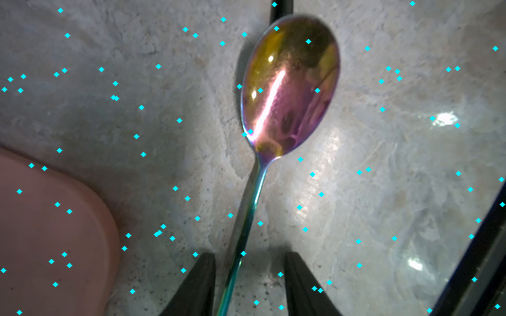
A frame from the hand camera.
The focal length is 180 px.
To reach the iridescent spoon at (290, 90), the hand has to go right.
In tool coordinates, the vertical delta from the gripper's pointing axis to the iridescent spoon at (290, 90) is 8 centimeters up.
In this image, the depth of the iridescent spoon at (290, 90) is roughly 8 centimeters.
